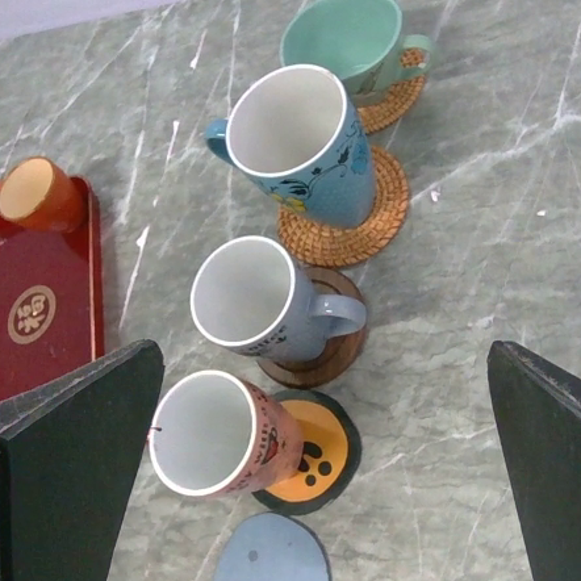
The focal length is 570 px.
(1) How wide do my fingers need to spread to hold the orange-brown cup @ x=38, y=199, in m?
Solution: Approximately 0.072 m.
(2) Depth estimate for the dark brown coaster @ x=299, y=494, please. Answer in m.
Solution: Approximately 0.371 m.
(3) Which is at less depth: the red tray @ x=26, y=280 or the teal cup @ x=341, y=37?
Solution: The teal cup.
